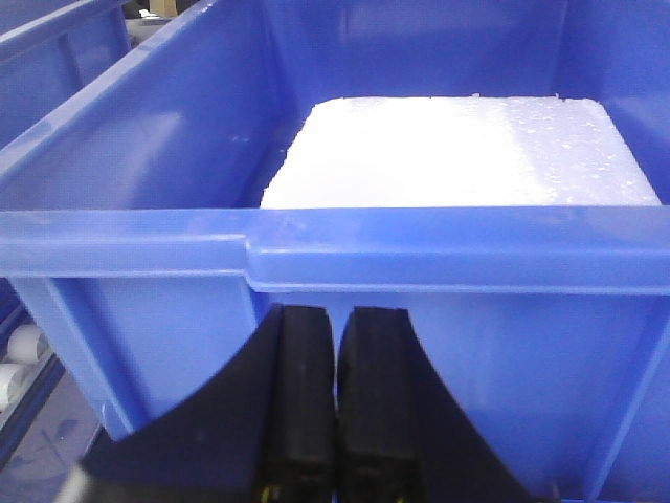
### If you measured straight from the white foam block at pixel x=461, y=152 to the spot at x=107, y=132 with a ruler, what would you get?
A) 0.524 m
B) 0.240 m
B

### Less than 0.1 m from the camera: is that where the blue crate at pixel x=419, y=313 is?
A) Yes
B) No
B

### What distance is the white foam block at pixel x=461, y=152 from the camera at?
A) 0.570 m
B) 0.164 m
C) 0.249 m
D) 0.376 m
D

